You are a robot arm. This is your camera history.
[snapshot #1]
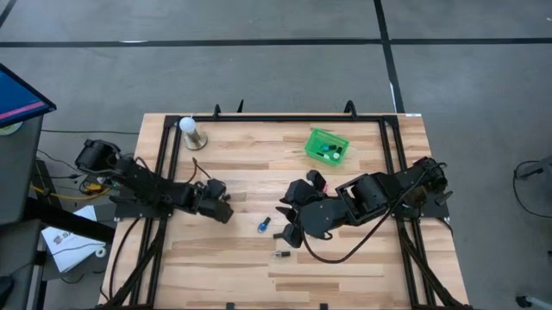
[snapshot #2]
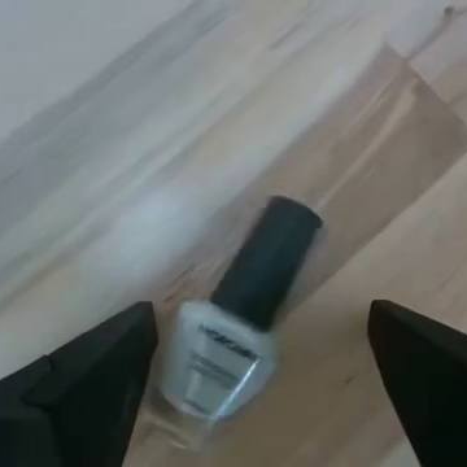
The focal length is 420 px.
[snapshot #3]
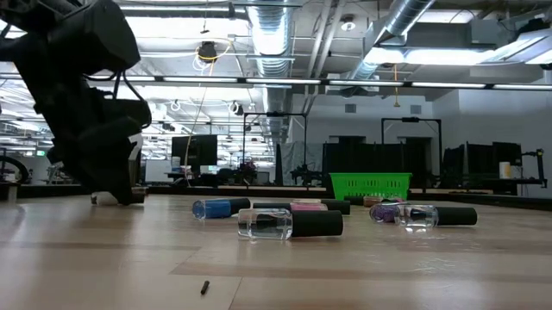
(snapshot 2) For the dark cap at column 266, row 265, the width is 16 millimeters.
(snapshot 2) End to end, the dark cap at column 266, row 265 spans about 34 millimeters.
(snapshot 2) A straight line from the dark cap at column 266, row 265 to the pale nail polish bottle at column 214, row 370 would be 29 millimeters long.
